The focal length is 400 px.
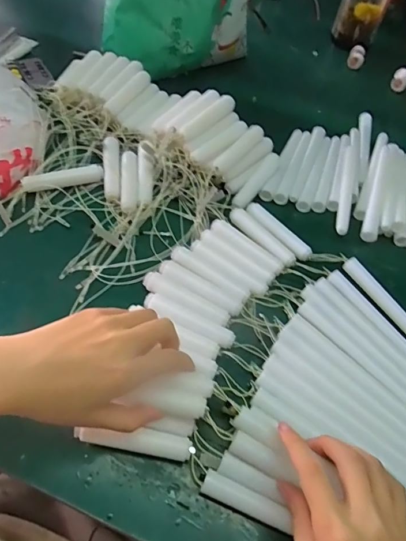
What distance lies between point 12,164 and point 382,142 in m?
0.463

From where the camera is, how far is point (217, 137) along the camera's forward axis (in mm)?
480

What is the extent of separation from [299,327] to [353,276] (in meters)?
0.099

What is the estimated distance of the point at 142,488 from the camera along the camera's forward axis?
29.5 cm

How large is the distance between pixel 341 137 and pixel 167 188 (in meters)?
0.272

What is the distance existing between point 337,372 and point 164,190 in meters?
0.269

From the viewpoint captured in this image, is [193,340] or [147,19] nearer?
[193,340]

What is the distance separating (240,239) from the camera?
1.411 ft

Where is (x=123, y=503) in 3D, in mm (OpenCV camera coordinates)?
(-58, 170, 289)

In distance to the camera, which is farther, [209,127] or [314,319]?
[209,127]

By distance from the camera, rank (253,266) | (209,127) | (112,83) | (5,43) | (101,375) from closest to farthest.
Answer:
(101,375) → (253,266) → (209,127) → (112,83) → (5,43)

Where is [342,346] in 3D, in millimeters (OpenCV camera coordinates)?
(132, 72, 375)

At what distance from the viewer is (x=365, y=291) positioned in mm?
419

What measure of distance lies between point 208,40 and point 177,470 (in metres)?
0.556

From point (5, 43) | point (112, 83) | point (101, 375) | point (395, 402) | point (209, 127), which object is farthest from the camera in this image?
point (5, 43)

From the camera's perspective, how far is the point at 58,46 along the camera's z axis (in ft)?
2.205

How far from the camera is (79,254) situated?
0.418 metres

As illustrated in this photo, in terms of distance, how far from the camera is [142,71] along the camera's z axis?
54.3 cm

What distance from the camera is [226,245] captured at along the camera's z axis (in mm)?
423

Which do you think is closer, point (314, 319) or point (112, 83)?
point (314, 319)

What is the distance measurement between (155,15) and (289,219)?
1.114 feet

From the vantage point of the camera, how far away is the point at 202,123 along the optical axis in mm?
478

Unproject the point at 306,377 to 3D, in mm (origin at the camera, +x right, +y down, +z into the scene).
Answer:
(91, 94, 349)
